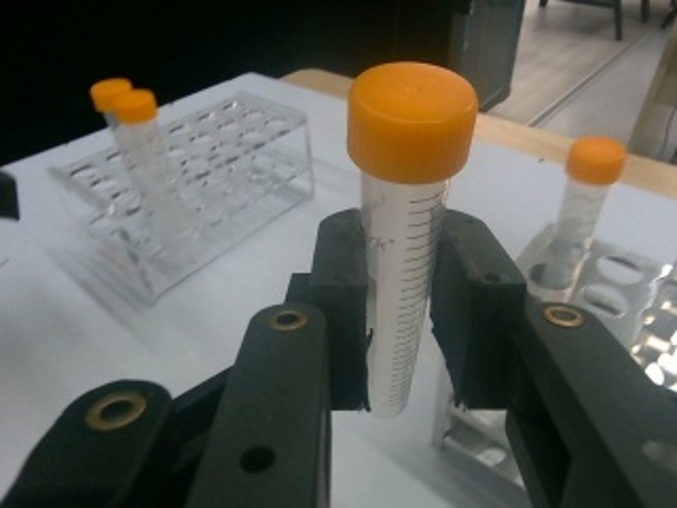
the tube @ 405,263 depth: 8.7cm.
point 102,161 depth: 30.8cm.
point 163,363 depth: 26.8cm.
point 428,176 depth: 7.4cm.
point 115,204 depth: 26.5cm.
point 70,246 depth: 35.5cm.
